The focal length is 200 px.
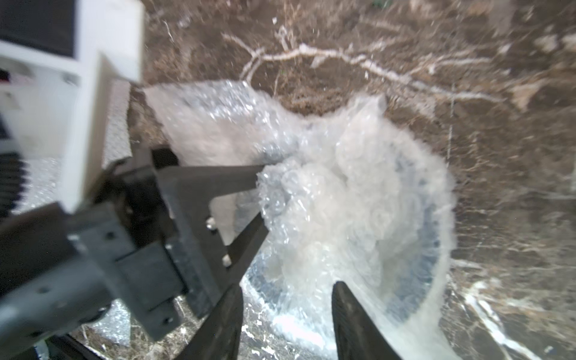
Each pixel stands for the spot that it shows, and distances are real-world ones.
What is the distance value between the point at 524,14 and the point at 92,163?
25.3cm

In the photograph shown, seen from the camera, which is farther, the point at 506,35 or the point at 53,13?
the point at 506,35

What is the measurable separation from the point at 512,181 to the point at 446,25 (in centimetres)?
10.7

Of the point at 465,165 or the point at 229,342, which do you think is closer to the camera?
the point at 229,342

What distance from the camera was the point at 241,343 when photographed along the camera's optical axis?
8.13 inches

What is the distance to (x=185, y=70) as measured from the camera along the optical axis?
21.7 cm

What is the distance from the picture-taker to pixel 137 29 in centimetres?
8.7

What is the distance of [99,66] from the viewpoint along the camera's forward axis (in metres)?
0.082

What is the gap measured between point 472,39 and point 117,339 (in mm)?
483

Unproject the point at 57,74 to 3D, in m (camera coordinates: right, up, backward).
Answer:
(-0.097, 0.041, -0.085)

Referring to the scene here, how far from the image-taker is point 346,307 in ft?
0.253

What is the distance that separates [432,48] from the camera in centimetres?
14.2

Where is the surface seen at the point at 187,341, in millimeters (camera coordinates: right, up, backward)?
(-116, -176, -235)

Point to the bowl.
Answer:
(415, 253)

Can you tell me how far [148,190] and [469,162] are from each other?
0.199m

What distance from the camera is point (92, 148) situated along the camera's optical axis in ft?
0.284

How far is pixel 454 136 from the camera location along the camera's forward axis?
0.460 ft

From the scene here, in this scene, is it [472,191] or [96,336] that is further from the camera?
[96,336]
